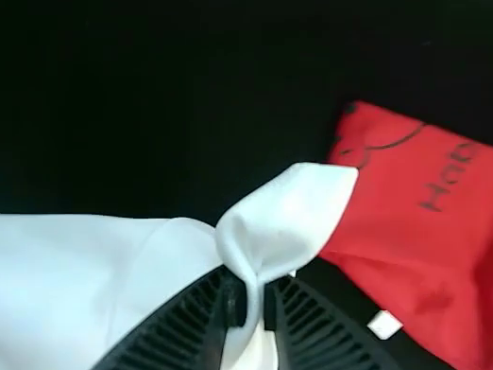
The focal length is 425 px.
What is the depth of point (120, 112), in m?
0.291
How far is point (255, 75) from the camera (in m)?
0.306
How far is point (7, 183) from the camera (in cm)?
27.5
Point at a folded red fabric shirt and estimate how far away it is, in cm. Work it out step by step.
Location: (459, 258)
Endpoints: (404, 327), (478, 143)
Size in the image = sqrt((478 - 404)^2 + (327 - 143)^2) = 198 px
True size ≈ 14.1 cm
Depth = focal length * true size / size in the image = 425 * 14.1 / 198 = 30.3 cm
